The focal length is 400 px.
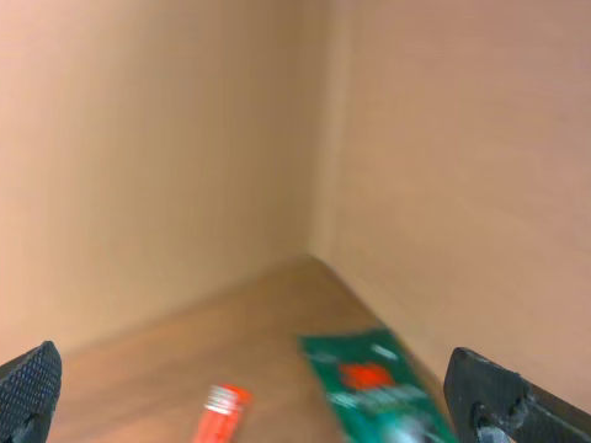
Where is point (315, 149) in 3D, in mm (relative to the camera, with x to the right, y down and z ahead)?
(26, -98, 552)

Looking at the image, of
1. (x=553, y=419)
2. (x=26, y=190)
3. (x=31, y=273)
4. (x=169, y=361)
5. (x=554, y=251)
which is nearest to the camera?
(x=553, y=419)

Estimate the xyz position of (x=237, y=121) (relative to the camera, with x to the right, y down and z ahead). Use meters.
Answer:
(-0.069, -0.118, 0.464)

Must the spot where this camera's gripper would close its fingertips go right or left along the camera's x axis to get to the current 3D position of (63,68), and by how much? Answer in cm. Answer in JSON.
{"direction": "left", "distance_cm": 19.9}

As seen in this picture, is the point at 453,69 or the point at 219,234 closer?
the point at 453,69

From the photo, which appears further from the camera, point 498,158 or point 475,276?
point 475,276

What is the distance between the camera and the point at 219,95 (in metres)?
0.43

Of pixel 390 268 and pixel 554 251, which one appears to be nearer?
pixel 554 251

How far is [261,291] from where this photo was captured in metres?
0.64

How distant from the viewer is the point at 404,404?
0.50 m

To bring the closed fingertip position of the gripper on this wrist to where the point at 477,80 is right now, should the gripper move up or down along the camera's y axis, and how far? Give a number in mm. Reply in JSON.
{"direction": "up", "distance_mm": 150}

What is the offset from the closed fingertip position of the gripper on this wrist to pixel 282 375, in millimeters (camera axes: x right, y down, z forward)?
(-8, 167, 428)

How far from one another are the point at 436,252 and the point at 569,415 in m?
0.40

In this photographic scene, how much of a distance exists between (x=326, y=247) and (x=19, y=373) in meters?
0.59

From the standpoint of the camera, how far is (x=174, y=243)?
52.0 centimetres

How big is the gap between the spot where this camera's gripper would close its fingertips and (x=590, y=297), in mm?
322

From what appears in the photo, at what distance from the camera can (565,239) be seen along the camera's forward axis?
0.32 m

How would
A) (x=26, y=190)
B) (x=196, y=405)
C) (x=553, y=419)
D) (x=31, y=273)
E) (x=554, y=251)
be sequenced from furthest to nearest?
(x=196, y=405) → (x=31, y=273) → (x=26, y=190) → (x=554, y=251) → (x=553, y=419)

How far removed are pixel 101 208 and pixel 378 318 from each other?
410mm

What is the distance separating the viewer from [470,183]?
1.243 ft

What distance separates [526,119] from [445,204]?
11.6 cm

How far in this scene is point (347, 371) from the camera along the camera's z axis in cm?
53.1

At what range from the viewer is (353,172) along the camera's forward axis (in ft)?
1.73

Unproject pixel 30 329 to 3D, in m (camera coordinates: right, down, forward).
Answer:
(-0.334, 0.136, 0.469)

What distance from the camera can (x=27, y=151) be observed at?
36.1 centimetres

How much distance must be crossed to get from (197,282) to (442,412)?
35.8cm

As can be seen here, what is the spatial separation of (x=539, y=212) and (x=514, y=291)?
0.282ft
